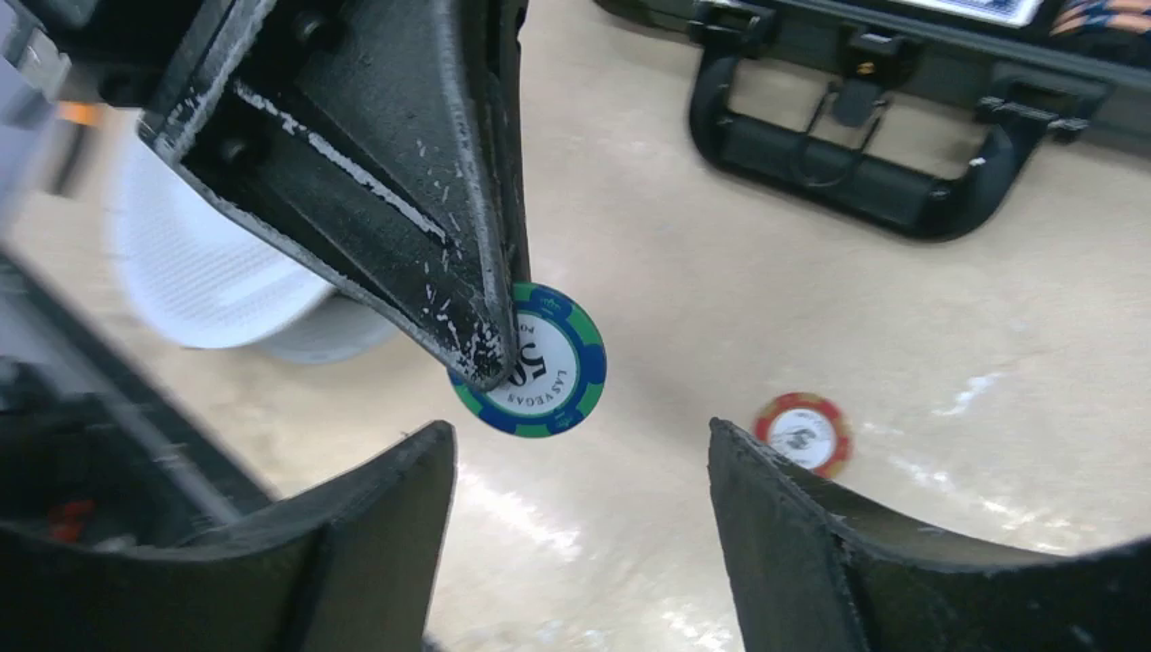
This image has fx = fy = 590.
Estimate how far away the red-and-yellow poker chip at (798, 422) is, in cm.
23.7
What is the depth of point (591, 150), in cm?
30.9
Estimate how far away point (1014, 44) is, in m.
0.21
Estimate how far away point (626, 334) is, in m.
0.29
